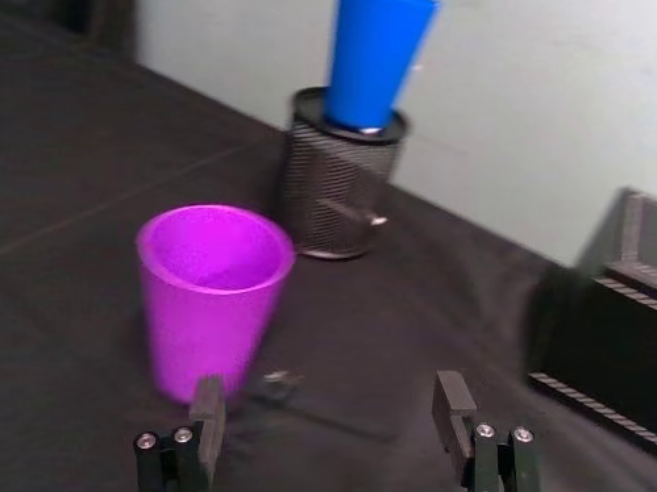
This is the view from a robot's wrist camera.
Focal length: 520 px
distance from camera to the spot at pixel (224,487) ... 22.5 cm
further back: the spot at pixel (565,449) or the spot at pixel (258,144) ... the spot at pixel (258,144)
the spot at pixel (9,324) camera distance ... 26.0 cm
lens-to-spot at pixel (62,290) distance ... 28.7 cm
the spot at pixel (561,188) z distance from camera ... 68.4 cm
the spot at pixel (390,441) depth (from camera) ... 26.5 cm
